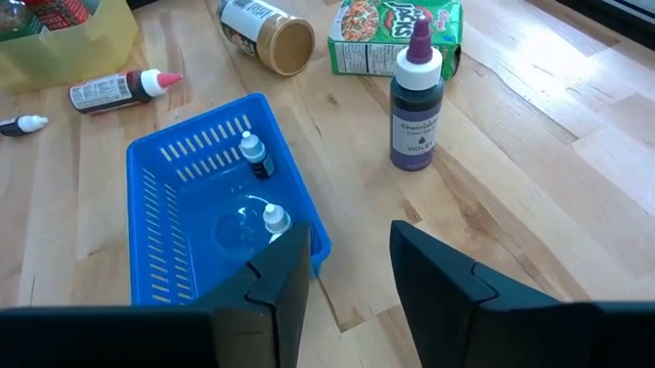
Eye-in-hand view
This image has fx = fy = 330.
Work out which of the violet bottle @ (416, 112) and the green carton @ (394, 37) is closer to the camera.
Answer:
violet bottle
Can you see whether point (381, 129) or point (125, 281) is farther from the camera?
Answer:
point (381, 129)
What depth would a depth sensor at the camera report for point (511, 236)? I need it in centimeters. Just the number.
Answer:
22.7
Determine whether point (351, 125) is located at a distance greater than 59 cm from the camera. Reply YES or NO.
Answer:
NO
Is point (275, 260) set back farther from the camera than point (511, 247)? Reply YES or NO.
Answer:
NO
